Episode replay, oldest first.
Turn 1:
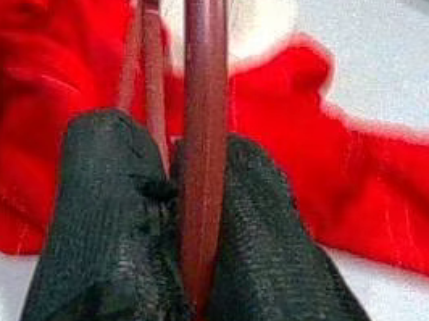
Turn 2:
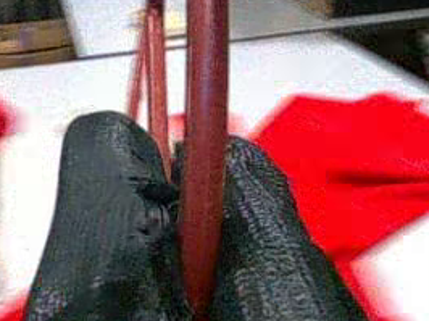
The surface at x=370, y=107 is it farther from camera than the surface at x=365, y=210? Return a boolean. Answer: true
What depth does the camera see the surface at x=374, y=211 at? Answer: about 44.1 cm
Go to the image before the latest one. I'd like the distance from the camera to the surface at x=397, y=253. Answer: about 44.3 cm
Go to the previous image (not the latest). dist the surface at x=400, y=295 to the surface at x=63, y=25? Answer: about 25.9 cm
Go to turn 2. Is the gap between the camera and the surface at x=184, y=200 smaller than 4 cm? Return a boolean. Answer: false
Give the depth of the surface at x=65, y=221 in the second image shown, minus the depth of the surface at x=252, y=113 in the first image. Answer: -31.3 cm
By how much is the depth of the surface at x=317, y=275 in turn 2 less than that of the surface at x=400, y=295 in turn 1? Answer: 36.1 cm
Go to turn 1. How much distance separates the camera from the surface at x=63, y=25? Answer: about 34.3 cm
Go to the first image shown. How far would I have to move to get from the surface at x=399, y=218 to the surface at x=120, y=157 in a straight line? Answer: about 41.1 cm
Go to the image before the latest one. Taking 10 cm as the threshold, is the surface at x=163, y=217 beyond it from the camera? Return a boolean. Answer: false
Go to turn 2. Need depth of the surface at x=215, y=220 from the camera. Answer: about 6.7 cm
